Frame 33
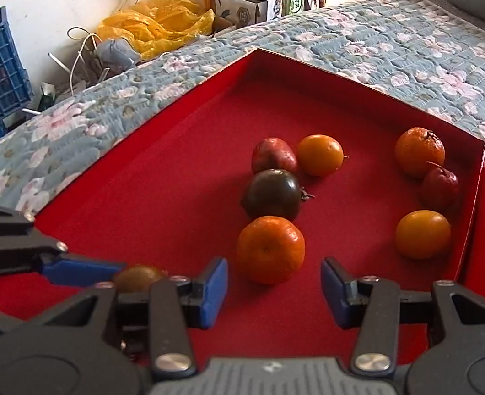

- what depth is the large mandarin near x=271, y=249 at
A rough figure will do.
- about 185 mm
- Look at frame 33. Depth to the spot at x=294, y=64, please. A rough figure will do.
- about 319 mm
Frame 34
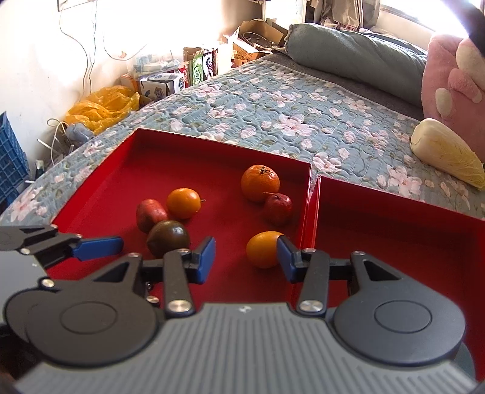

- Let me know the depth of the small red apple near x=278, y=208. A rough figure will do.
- about 216 mm
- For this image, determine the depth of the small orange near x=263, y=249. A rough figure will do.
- about 183 mm
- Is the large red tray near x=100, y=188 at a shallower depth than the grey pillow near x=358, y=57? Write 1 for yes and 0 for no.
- 1
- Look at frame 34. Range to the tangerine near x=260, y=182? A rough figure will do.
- about 233 mm
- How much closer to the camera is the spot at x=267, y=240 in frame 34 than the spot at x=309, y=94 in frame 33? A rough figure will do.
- 132 mm
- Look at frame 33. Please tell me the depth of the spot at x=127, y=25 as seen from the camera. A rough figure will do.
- about 1005 mm
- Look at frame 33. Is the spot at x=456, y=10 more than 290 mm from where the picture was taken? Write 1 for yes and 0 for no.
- 1
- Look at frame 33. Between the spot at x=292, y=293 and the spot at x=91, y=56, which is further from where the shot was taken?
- the spot at x=91, y=56
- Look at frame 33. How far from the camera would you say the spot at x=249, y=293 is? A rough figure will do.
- about 198 mm
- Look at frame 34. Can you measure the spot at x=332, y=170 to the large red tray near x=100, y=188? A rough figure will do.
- about 303 mm
